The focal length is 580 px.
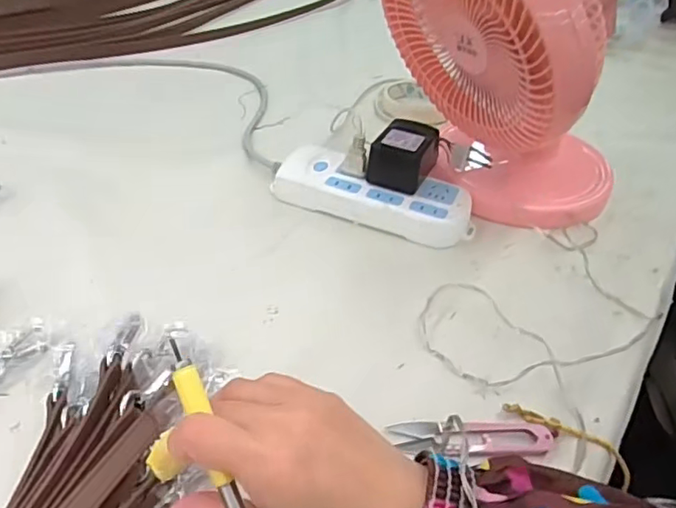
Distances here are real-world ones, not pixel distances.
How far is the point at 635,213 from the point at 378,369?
1.091 ft

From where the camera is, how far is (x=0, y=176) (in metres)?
0.559

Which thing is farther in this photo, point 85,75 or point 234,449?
point 85,75

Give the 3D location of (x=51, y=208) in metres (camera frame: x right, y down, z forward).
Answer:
(-0.265, -0.042, 0.540)

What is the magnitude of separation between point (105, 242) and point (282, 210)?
0.161 m

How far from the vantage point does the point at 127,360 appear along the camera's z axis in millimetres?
376

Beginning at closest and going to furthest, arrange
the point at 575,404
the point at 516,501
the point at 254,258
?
the point at 516,501 < the point at 575,404 < the point at 254,258

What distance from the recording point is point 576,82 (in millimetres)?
439

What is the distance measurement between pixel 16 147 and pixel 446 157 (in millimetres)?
440

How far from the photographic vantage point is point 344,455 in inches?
10.59

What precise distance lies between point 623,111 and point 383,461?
0.706 meters

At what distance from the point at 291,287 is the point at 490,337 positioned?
0.532 feet

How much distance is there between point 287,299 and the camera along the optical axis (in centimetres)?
46.9

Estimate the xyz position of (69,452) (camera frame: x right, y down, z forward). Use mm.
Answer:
(-147, 109, 320)

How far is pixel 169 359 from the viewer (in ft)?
1.291

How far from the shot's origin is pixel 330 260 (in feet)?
1.672

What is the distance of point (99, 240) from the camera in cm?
52.0

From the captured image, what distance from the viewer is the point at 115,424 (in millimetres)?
337

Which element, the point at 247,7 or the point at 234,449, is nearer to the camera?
the point at 234,449

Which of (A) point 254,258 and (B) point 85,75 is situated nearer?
(A) point 254,258

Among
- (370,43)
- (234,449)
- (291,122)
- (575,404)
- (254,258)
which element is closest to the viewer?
(234,449)

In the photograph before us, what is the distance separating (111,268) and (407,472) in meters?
0.323

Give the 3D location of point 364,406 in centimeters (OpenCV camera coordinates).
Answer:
(1.8, 10.4, 39.7)
